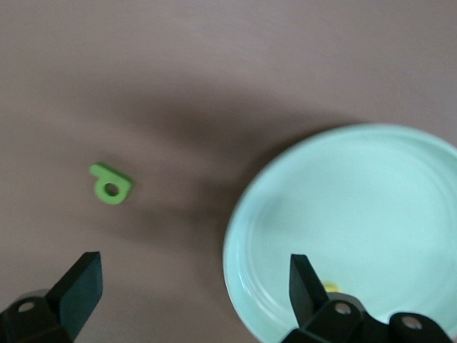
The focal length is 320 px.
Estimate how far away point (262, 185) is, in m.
0.23
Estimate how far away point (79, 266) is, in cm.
13.3
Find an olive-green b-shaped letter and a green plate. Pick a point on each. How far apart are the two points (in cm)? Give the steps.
Olive-green b-shaped letter: pixel (110, 183), depth ≈ 23.8 cm
Green plate: pixel (366, 211), depth ≈ 24.1 cm
Difference across the image ≈ 19.3 cm
Depth difference = 24.1 − 23.8 = 0.3 cm
Total distance = √(difference across the image² + depth difference²) = √(19.3² + 0.3²) = 19.3 cm
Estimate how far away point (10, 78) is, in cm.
22.4
